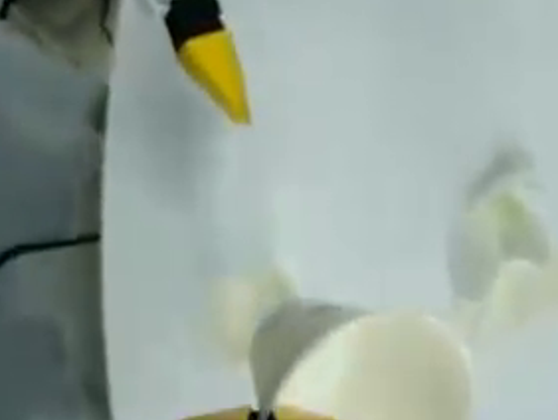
**Question:** Who is nearer to the camera, the spot at column 64, row 183 or the spot at column 519, row 337?
**Answer:** Of the spot at column 64, row 183 and the spot at column 519, row 337, the camera is closer to the spot at column 64, row 183.

**Question:** How far from the camera would you say the spot at column 210, row 256 is? No need to be exact.
**Answer:** The camera sees the spot at column 210, row 256 at a depth of 38 cm.

**Question:** Tell me the distance from the viewpoint to the spot at column 305, row 234. No need to be exact.
**Answer:** In this image, the depth of the spot at column 305, row 234 is roughly 39 cm.

